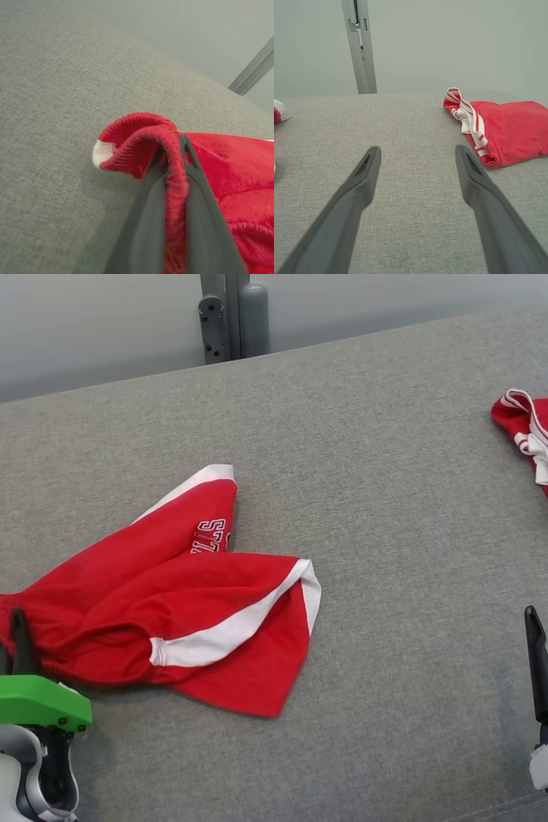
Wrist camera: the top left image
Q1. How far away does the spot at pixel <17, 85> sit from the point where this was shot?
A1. roughly 160 millimeters

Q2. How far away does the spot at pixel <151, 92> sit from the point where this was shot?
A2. roughly 211 millimeters

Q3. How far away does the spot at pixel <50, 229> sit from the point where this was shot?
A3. roughly 113 millimeters

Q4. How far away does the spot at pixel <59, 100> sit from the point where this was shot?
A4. roughly 165 millimeters

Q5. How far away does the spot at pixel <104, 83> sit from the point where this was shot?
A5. roughly 194 millimeters

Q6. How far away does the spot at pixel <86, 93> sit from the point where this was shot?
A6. roughly 178 millimeters

